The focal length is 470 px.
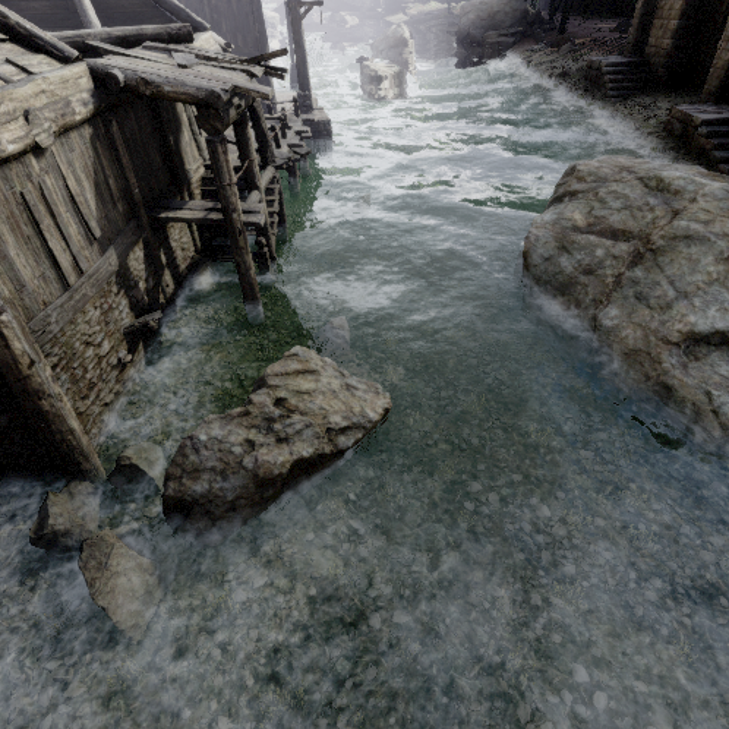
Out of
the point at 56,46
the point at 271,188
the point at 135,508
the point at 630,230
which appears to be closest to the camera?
the point at 135,508

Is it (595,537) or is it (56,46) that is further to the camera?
(56,46)

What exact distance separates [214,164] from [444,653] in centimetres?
983

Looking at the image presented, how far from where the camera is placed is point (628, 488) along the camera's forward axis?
26.7 feet

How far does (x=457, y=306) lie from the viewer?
502 inches

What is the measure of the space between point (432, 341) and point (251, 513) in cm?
632

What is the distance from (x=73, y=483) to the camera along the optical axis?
25.3 feet

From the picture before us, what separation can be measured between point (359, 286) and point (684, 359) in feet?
26.7

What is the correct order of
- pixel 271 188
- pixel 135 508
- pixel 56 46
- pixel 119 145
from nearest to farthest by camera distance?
pixel 135 508 < pixel 56 46 < pixel 119 145 < pixel 271 188

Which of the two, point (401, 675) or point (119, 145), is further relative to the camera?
point (119, 145)

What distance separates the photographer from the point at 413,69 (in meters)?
45.0

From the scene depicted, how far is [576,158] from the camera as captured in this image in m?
21.3

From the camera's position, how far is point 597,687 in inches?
232

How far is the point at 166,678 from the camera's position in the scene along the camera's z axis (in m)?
5.95

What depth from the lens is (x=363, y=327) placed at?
39.9 ft

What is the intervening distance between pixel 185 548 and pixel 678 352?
9.47 metres

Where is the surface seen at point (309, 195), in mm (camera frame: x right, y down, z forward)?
(-2278, -6958, 19293)

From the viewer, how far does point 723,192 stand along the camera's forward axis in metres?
9.70

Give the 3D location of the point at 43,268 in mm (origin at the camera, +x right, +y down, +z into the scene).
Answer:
(-5132, -1527, 7410)

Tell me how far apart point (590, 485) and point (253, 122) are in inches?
501

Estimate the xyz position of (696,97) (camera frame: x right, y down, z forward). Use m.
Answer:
(16.56, -13.35, 23.69)

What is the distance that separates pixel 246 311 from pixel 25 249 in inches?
230

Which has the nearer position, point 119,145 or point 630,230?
point 119,145
